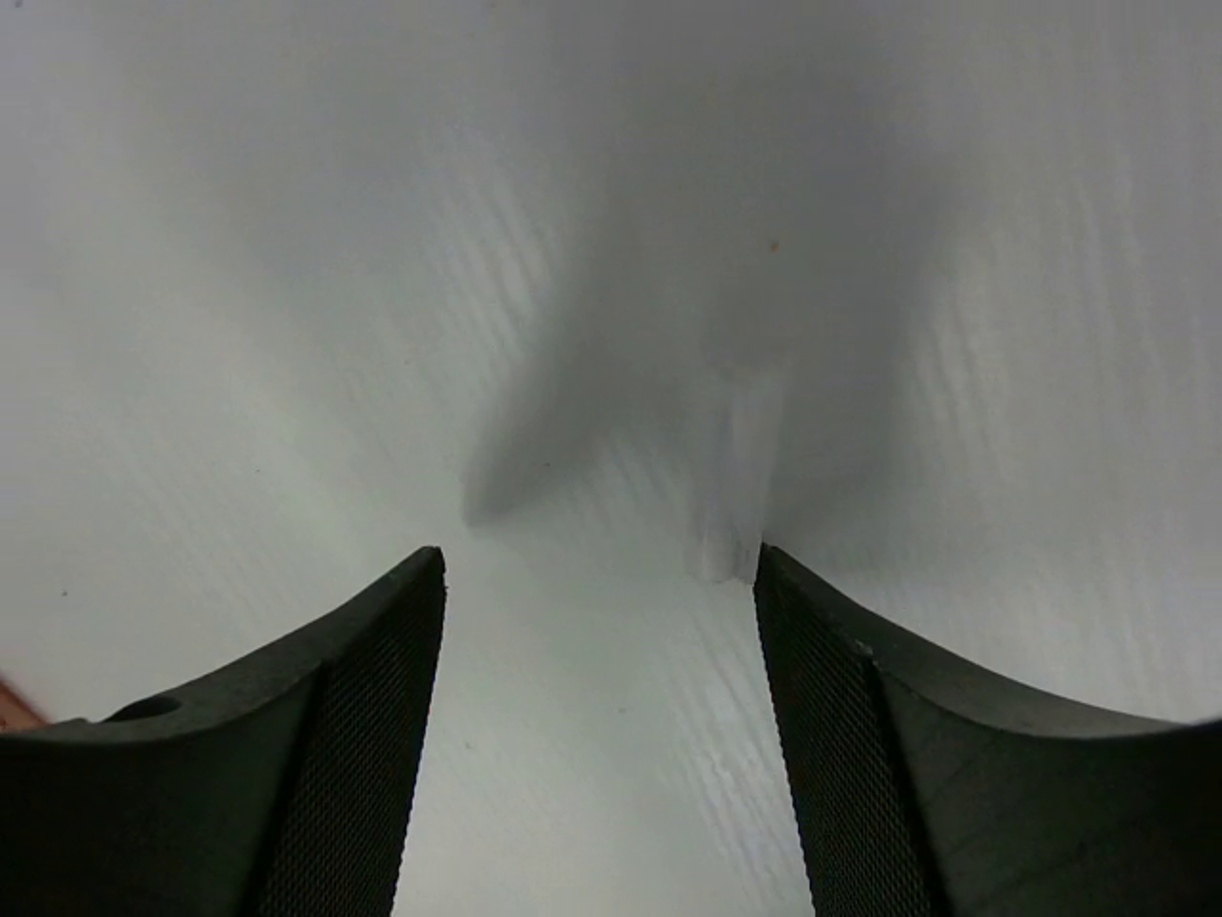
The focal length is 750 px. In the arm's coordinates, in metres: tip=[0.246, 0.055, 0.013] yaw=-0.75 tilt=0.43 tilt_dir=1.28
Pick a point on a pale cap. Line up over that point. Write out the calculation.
Pale cap: at (736, 478)
Going straight down, the gripper lands at: (604, 543)
Gap right in the picture ≈ 0.025 m
Gap up in the picture ≈ 0.018 m
Picture right, in the arm's axes = (cos(yaw), sin(yaw)) = (cos(-0.75), sin(-0.75)) = (0.732, -0.682)
Picture up, in the arm's axes = (-sin(yaw), cos(yaw)) = (0.682, 0.732)
Move = gap right * picture right + gap up * picture up = 0.025 * (0.732, -0.682) + 0.018 * (0.682, 0.732) = (0.031, -0.004) m
Target = tip + move = (0.246, 0.055) + (0.031, -0.004) = (0.277, 0.051) m
Distance to move = sqrt(0.031^2 + (-0.004)^2) = 0.031 m
Already lined up (within 0.02 m)? 0.031 >= 0.02, so no
